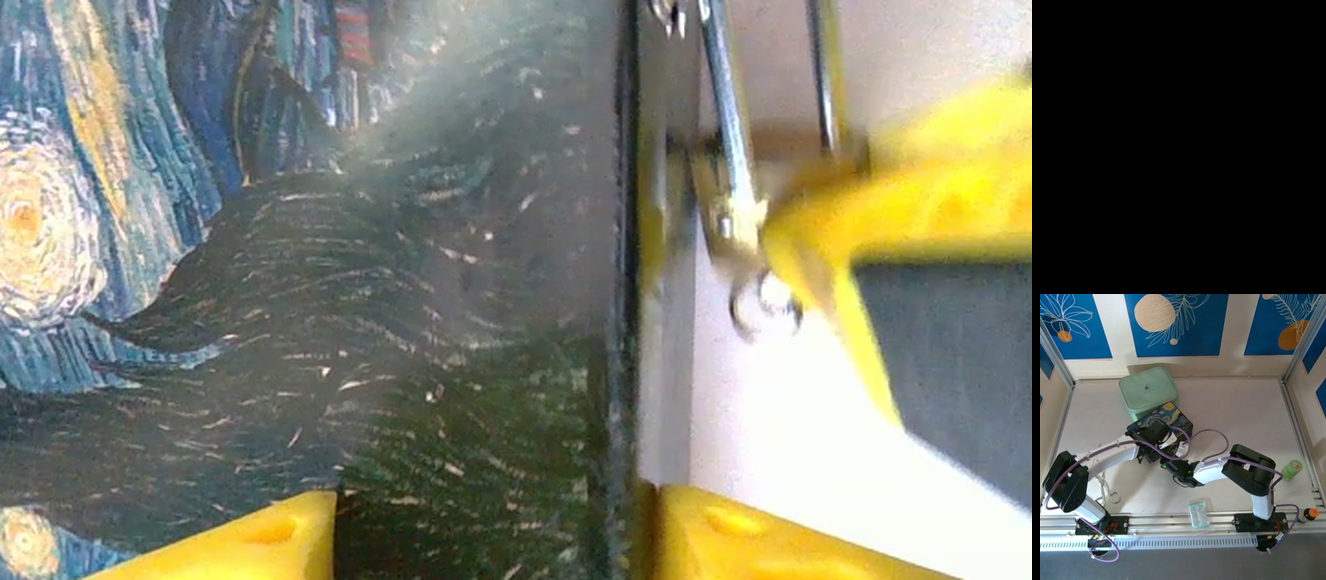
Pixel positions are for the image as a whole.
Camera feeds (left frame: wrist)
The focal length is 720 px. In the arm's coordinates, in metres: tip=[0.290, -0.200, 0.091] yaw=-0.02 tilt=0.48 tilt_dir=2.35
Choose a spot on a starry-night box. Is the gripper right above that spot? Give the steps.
Starry-night box: pixel (274, 191)
Spot straight below the gripper: (506, 527)
Gap right in the image: about -0.032 m
Gap up in the image: about 0.043 m
Image right, in the arm's axes = (cos(yaw), sin(yaw)) = (cos(-0.02), sin(-0.02)) = (1.000, -0.020)
Image up, in the arm's axes = (-sin(yaw), cos(yaw)) = (0.020, 1.000)
Move = gap right * image right + gap up * image up = -0.032 * (1.000, -0.020) + 0.043 * (0.020, 1.000) = (-0.031, 0.044) m
New position = tip + move = (0.290, -0.200) + (-0.031, 0.044) = (0.259, -0.156) m
Distance to move = sqrt((-0.031)^2 + 0.044^2) = 0.054 m
Lined up (within 0.02 m)? 0.054 >= 0.02, so no
